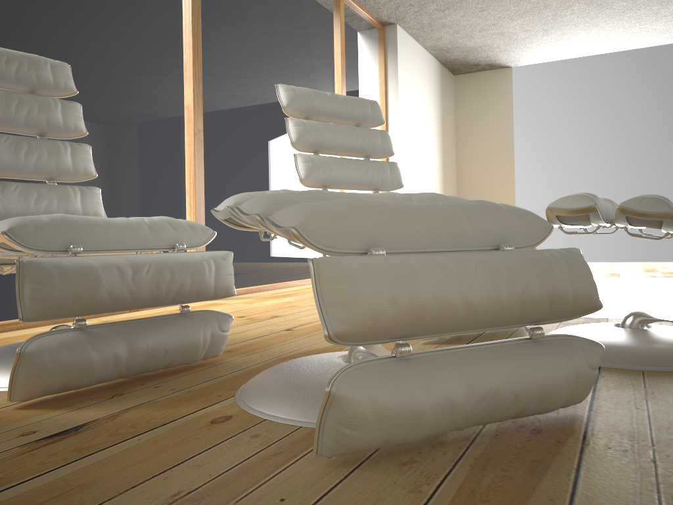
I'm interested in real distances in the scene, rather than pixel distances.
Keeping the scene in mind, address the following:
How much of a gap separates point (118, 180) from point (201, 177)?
578 mm

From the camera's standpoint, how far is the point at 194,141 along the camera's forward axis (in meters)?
3.22

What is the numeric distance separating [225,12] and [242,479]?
3259mm

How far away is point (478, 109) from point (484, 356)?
699 centimetres

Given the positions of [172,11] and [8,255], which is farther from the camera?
[172,11]

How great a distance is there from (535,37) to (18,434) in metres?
6.36

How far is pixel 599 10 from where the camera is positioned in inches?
217

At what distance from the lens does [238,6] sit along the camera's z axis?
12.0 ft

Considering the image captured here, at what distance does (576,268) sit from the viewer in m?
1.02

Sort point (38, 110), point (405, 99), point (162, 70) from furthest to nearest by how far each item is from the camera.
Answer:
point (405, 99)
point (162, 70)
point (38, 110)

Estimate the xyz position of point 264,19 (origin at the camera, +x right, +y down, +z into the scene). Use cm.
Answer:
(-48, -145, 391)

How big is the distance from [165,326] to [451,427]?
79 cm

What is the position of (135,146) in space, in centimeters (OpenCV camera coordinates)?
(-99, -43, 286)

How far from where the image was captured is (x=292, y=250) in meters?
4.17

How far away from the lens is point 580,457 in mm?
850

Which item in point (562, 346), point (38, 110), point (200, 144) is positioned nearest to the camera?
point (562, 346)

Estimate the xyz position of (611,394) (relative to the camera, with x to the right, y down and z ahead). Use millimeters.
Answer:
(559, 323, 1183)

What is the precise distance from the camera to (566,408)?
1.09 meters

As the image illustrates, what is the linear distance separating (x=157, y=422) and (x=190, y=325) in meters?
0.42

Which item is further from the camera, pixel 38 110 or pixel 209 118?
pixel 209 118

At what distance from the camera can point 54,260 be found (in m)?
1.18

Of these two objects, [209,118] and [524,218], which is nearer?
[524,218]

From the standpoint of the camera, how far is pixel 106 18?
2721mm
